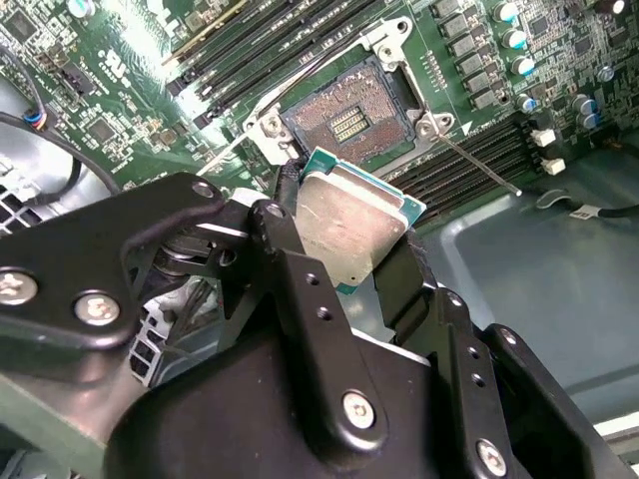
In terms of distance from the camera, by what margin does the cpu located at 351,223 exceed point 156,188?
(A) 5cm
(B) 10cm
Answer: A
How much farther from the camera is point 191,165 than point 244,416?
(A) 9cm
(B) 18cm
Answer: B
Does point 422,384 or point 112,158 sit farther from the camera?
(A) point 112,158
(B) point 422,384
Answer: A
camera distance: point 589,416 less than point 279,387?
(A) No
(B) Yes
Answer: A
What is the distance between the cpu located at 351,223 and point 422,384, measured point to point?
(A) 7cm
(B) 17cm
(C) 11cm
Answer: A
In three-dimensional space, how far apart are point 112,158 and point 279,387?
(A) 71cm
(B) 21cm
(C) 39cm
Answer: B
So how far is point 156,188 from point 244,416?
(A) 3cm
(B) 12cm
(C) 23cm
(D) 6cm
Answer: D
